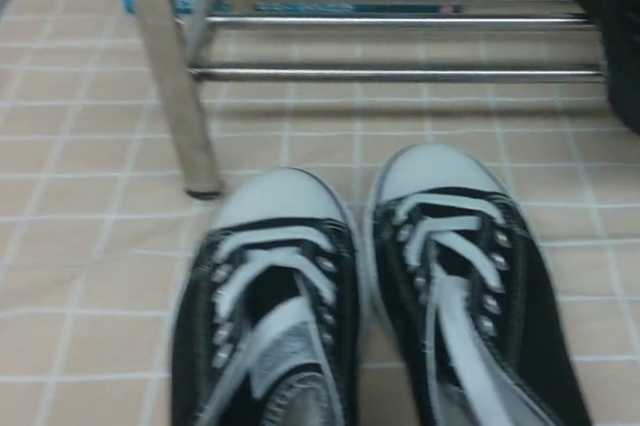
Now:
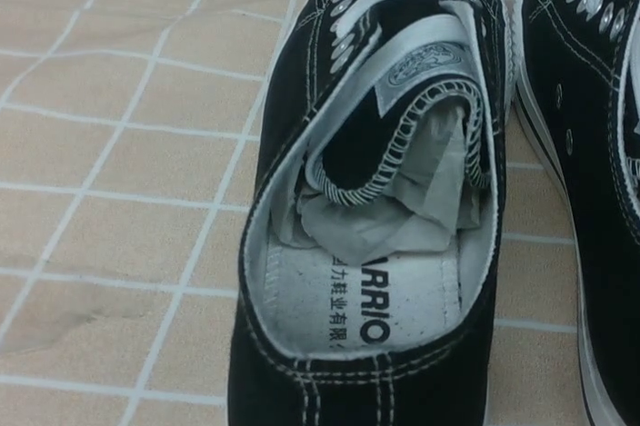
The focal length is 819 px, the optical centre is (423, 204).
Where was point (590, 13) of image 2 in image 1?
[410, 266]
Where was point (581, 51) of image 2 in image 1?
[407, 298]
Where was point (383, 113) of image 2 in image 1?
[257, 396]
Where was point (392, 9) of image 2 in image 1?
[261, 291]
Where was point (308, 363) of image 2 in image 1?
out of view
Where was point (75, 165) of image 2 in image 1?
out of view
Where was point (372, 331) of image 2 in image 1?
out of view
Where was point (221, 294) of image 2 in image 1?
out of view
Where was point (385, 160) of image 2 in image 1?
[265, 425]
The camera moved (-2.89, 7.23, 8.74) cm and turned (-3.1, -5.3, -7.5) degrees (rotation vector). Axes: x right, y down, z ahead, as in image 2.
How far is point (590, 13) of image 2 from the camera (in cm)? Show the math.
Same point in image 1: (410, 266)
Lens distortion: small
With the camera's turn undone = (410, 266) rotated by (3.1, 5.3, 7.5) degrees = (481, 224)
Disparity in y = 224 − 13 = 211 px
Pixels from centre = 224 − 204 = 20 px
Depth = (focal length × move down − pixels from centre × move ahead) ÷ disparity = (819 × 7.23 − 20 × 8.74) ÷ 211 = (5921.37 − 174.8) ÷ 211 = 5746.57 ÷ 211 = 27.2 cm
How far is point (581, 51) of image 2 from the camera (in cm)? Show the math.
Same point in image 1: (407, 298)
Lens distortion: small
With the camera's turn undone = (407, 298) rotated by (3.1, 5.3, 7.5) degrees = (473, 256)
Disparity in y = 256 − 51 = 205 px
Pixels from centre = 256 − 204 = 52 px
Depth = (focal length × move down − pixels from centre × move ahead) ÷ disparity = (819 × 7.23 − 52 × 8.74) ÷ 205 = (5921.37 − 454.48) ÷ 205 = 5466.89 ÷ 205 = 26.7 cm
